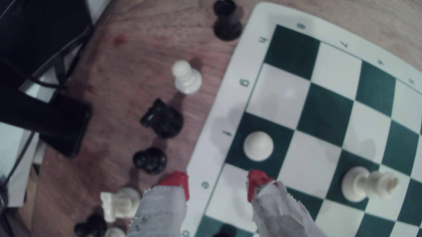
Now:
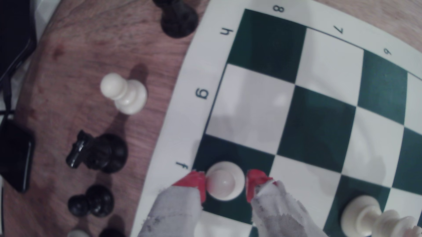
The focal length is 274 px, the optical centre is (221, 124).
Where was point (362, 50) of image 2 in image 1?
[360, 60]
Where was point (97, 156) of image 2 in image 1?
[163, 121]
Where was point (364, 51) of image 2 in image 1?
[362, 61]
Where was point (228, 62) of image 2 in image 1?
[264, 62]
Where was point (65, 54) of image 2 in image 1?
[127, 43]
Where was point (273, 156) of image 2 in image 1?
[293, 130]
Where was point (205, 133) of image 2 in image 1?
[245, 111]
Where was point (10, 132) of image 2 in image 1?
[64, 104]
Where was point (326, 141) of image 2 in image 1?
[331, 123]
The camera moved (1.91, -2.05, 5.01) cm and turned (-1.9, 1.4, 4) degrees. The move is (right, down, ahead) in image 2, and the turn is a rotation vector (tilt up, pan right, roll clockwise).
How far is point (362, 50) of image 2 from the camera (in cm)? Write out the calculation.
Same point in image 1: (360, 60)
Lens distortion: too large to triangulate
Depth by eye ≈ 13.7 cm
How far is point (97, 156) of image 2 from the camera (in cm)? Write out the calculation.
Same point in image 1: (163, 121)
Lens distortion: too large to triangulate
Depth by eye ≈ 11.8 cm
